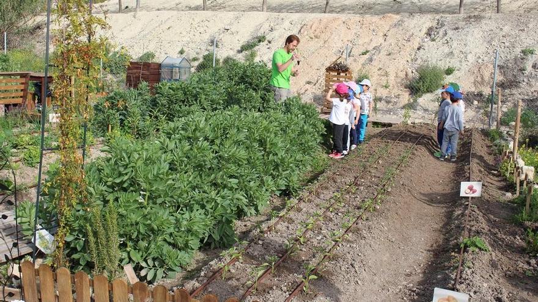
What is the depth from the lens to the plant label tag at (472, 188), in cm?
819.5
